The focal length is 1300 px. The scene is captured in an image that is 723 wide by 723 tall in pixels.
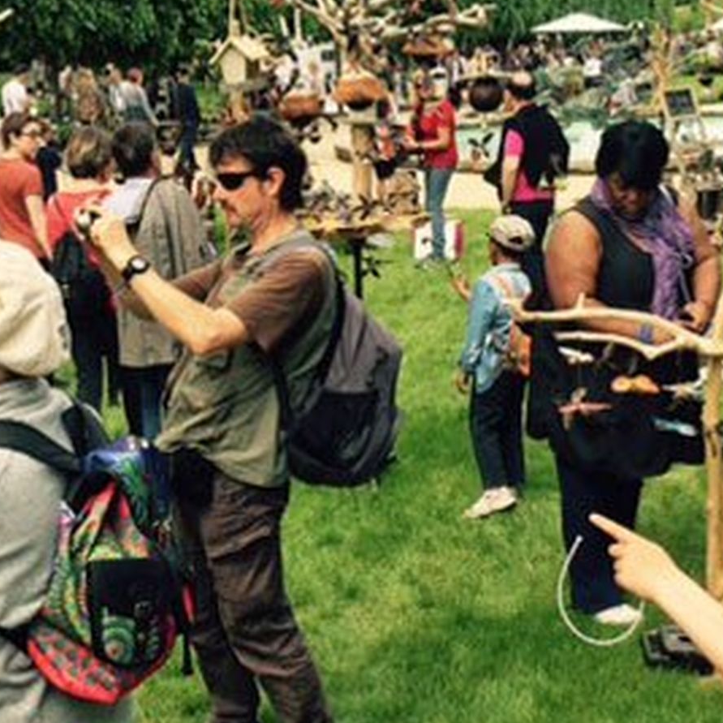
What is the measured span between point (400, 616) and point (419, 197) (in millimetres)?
9158

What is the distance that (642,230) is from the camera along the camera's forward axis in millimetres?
4672

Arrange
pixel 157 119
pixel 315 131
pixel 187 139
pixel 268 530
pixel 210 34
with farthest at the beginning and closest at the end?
pixel 210 34, pixel 157 119, pixel 187 139, pixel 315 131, pixel 268 530

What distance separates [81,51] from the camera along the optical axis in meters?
28.1

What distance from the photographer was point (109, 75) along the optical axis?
23872 mm

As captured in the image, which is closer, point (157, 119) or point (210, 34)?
point (157, 119)

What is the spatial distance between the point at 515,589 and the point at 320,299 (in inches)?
91.4

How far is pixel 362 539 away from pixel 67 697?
3.51m

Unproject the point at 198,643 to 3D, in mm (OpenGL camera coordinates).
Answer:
(-508, -880, -4009)

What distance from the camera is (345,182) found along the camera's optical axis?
788 inches

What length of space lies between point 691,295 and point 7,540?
122 inches

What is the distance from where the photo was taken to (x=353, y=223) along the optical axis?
25.6 feet

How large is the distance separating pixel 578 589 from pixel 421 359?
4.01 m

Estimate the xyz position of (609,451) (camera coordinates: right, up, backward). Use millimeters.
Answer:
(895, -325, -4690)

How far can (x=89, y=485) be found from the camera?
2.64 meters

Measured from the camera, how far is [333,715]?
14.6 feet

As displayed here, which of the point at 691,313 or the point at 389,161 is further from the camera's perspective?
the point at 389,161

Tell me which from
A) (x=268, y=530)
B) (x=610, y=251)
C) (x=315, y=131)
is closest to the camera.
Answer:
(x=268, y=530)

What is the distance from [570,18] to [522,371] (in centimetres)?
3709

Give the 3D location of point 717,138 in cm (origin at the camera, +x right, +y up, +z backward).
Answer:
(514, 322, -1894)

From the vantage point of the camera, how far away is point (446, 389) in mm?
8341

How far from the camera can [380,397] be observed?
3.79 metres

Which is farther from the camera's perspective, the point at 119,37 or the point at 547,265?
the point at 119,37
